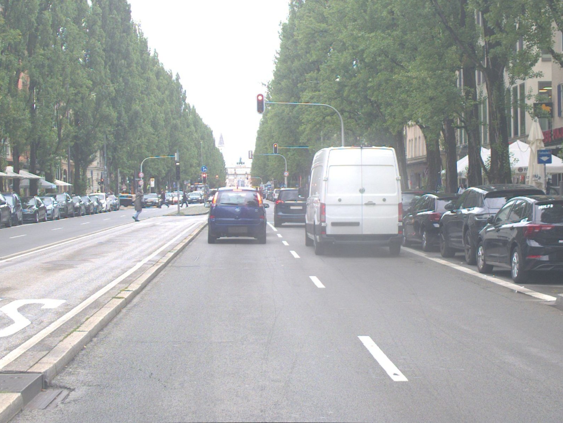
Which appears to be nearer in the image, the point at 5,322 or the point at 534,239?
the point at 5,322

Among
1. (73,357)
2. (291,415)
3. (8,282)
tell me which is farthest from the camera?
(8,282)

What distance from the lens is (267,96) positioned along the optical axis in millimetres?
60626

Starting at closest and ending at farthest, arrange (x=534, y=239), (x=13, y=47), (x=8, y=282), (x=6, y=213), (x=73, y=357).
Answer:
(x=73, y=357) → (x=8, y=282) → (x=534, y=239) → (x=6, y=213) → (x=13, y=47)

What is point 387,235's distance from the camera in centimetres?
2737

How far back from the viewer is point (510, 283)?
19.8 meters

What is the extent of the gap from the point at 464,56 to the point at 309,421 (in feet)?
133

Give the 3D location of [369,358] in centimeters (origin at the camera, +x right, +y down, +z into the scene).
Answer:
(81, 133, 1103)

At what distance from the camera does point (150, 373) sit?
395 inches

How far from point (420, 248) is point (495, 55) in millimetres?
16578

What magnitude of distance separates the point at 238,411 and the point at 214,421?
370mm

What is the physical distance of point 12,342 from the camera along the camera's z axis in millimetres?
11243

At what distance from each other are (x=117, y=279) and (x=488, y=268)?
7186 millimetres

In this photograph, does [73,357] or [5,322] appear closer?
[73,357]

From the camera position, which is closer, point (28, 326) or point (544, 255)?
point (28, 326)

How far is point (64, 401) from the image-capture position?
8.84m

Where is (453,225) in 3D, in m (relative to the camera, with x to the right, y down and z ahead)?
(3.95, 0.32, 27.76)

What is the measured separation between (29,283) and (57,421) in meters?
10.0

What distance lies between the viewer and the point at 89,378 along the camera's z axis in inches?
387

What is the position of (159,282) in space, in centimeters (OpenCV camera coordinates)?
(-195, 112, 1923)

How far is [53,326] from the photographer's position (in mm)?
12500

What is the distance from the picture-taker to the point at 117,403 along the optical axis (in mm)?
8725

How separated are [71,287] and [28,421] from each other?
956 centimetres
